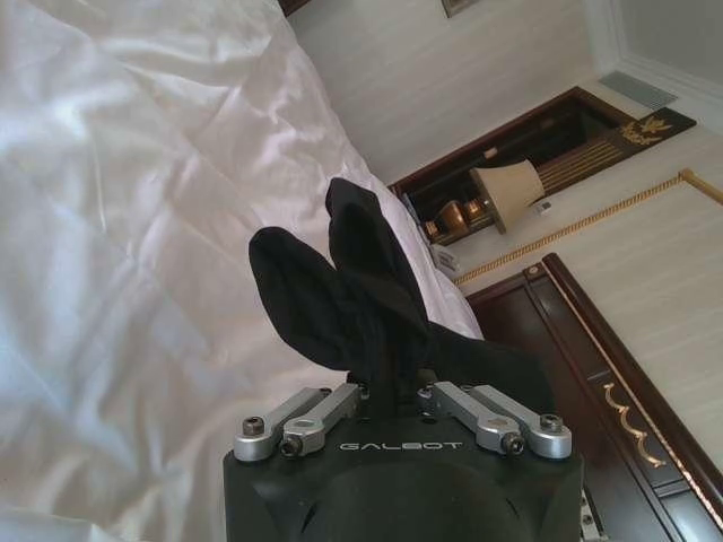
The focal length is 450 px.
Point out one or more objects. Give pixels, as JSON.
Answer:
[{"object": "shirt", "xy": [362, 283]}]

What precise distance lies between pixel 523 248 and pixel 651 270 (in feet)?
2.15

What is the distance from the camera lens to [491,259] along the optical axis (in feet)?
8.51

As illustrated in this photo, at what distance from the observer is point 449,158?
11.808 ft

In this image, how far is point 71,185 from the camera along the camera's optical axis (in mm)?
285

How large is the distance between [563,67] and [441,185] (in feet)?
4.11

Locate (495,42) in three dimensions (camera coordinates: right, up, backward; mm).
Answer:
(958, 1704, -3210)

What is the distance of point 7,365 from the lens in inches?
8.55

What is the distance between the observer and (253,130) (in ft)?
2.15

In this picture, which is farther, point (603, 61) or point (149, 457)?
point (603, 61)

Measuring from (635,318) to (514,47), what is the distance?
89.78 inches

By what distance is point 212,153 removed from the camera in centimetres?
50.4

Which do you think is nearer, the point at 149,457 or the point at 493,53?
the point at 149,457

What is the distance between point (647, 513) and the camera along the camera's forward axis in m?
1.49

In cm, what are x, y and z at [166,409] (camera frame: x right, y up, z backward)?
(-13.2, -8.9, -29.7)

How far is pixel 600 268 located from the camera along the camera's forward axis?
218.5cm

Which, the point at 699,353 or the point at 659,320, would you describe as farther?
the point at 659,320

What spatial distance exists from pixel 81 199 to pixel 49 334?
0.316ft
